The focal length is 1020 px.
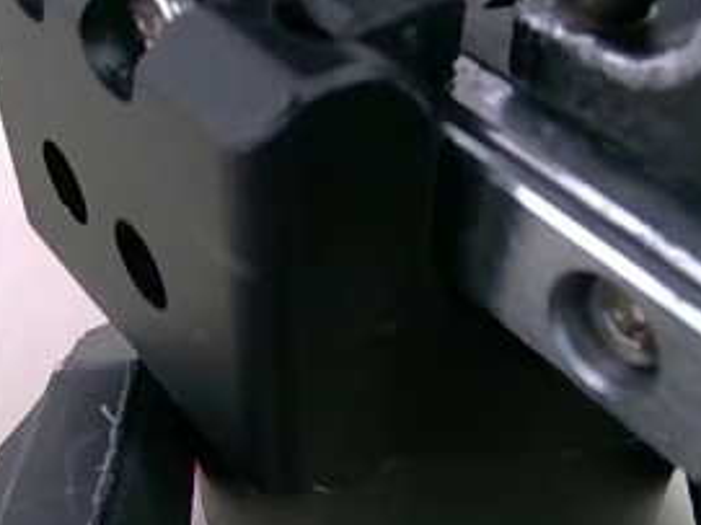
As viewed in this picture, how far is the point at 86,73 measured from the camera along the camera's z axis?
5.8cm

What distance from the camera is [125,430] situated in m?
0.069

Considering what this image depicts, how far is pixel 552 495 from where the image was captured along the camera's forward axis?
73mm

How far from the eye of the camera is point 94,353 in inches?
2.99

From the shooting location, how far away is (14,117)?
0.223 ft

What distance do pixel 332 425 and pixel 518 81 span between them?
0.071 ft

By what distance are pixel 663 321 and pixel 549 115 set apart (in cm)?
1.2

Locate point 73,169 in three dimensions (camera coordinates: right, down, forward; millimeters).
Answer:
(-17, -6, 63)

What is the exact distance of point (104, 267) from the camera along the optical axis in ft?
0.211

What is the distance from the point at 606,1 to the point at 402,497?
35 millimetres

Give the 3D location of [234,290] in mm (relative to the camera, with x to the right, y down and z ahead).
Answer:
(-6, 1, 54)

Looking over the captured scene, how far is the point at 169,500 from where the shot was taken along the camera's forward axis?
0.075m

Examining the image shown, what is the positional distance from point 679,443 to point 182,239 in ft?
0.090

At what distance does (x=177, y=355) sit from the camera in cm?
6.1

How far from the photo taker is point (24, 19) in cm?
6.2

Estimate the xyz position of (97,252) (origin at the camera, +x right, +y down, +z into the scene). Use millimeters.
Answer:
(-16, -1, 65)

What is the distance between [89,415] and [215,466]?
0.013 metres
